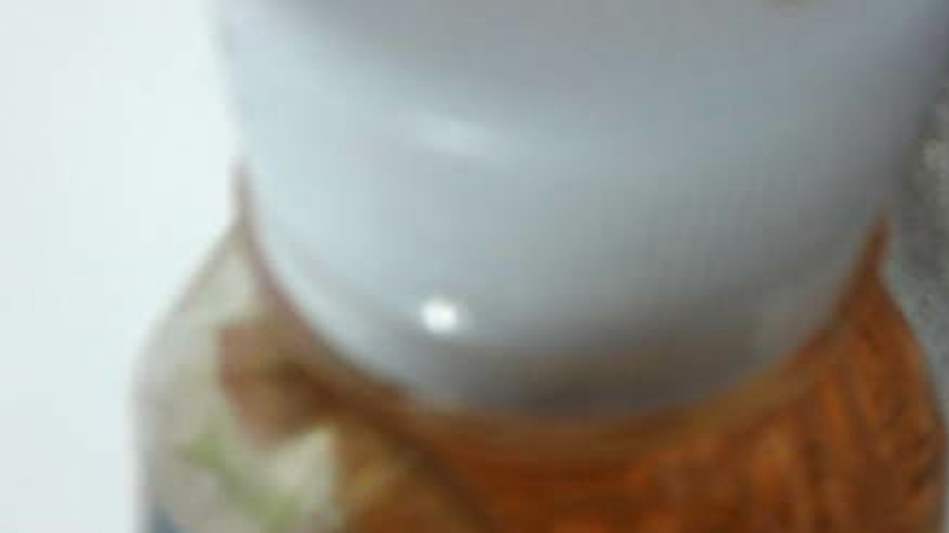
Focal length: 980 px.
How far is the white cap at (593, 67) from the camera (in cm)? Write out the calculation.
Physical span ~ 18.1 cm
Endpoints: (230, 67), (939, 67)
Span in the image = 939 - 230 = 709 px
Depth = focal length * physical span / span in the image = 980 * 18.1 / 709 = 25.0 cm
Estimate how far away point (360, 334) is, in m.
0.275
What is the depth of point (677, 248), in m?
0.313
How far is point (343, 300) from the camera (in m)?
0.277
